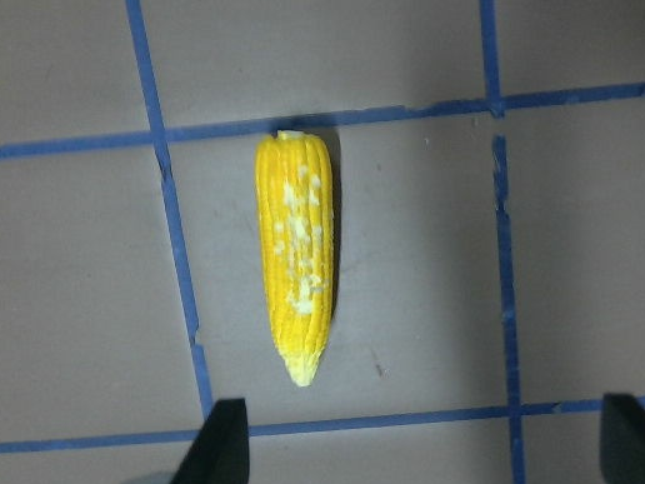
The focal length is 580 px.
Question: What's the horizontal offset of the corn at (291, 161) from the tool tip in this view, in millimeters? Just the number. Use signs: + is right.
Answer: -67

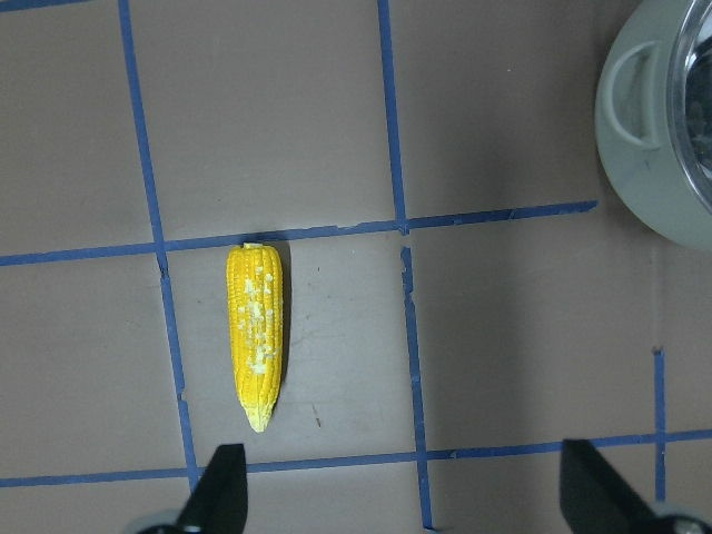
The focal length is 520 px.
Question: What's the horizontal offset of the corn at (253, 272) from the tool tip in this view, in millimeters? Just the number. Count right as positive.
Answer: -109

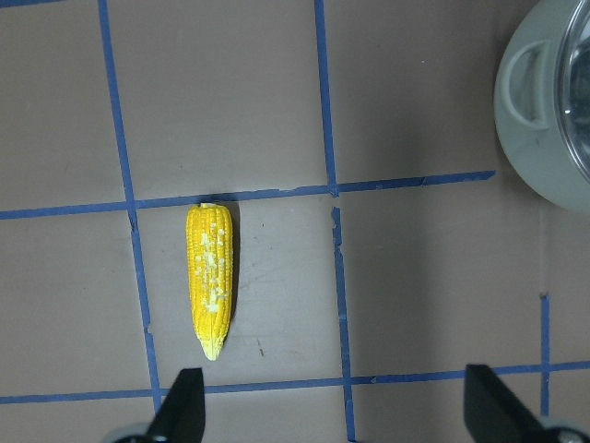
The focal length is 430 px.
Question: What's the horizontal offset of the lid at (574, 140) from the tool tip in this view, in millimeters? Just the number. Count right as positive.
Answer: +212

